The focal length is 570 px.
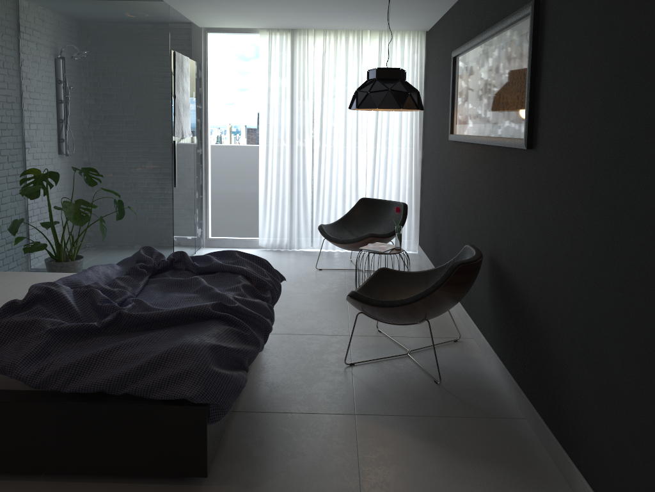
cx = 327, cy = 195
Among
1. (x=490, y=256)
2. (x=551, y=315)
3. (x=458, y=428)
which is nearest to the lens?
(x=551, y=315)

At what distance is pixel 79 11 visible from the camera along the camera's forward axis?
515 cm

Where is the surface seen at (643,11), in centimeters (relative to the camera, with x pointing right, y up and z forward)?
(102, 59, 183)

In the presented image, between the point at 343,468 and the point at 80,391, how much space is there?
1.12 meters

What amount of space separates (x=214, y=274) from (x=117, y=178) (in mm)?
2572

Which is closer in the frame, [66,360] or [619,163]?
[619,163]

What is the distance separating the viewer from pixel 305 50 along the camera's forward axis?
6.26 metres

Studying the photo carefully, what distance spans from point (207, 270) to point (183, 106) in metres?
2.78

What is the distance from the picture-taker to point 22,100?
207 inches

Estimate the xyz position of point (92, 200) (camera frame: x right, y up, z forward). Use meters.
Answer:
(-2.23, -0.04, 5.36)

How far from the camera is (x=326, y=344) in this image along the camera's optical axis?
3.73 meters

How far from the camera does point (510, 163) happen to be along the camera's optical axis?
3174mm

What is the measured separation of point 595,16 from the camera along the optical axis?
2170mm

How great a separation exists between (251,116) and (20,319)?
434 cm

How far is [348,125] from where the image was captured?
6.40 m

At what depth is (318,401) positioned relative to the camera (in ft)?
9.69

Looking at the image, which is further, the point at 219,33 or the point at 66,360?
the point at 219,33

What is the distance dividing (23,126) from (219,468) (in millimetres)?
4169

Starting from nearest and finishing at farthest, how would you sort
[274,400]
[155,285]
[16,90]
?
[274,400] < [155,285] < [16,90]

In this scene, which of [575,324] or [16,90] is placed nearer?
[575,324]

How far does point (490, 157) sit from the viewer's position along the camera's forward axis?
3579 mm

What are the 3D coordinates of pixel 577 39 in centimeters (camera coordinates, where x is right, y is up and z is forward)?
(103, 64, 233)

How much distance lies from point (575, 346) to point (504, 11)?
2.01m
